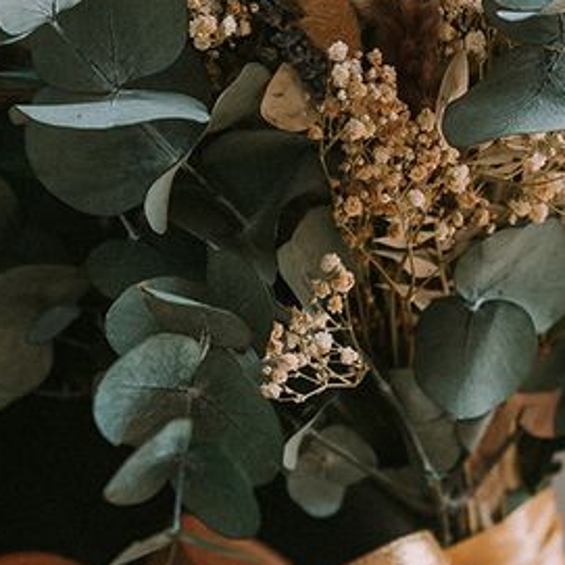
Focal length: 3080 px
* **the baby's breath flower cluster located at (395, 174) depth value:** 82.5 cm
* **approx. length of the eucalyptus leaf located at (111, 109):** 6.5 cm
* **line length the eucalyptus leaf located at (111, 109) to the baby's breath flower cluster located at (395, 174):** 7.7 cm
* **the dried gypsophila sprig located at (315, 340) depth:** 82.6 cm
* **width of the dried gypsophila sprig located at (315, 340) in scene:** 2.7 cm
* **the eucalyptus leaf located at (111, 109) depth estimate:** 80.6 cm
